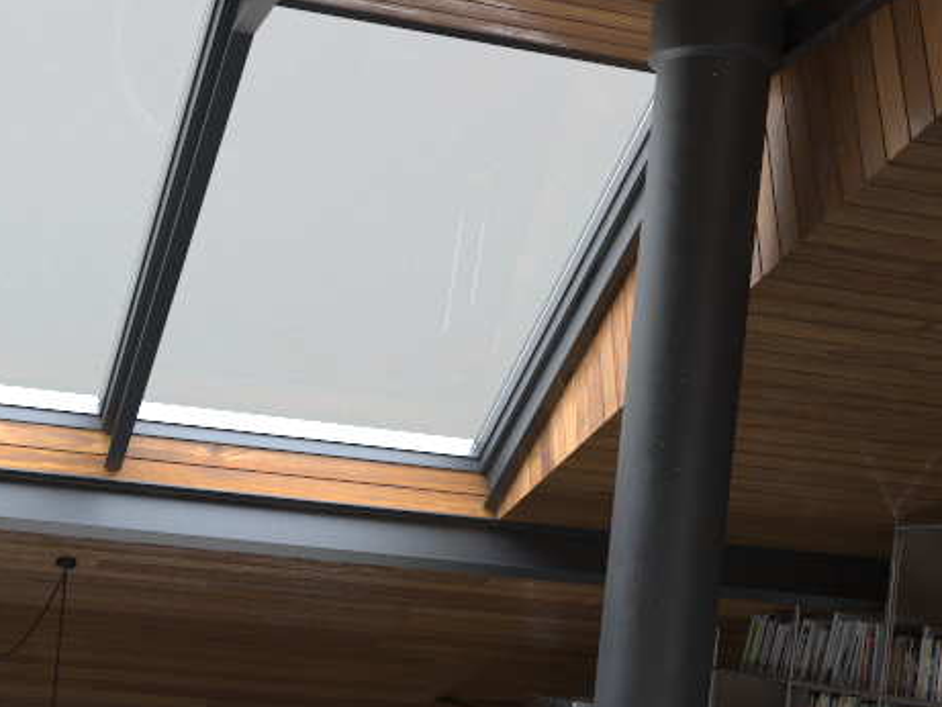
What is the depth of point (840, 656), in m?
6.446
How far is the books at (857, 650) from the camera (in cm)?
648.3
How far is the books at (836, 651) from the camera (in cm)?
652.7
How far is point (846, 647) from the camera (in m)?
6.567
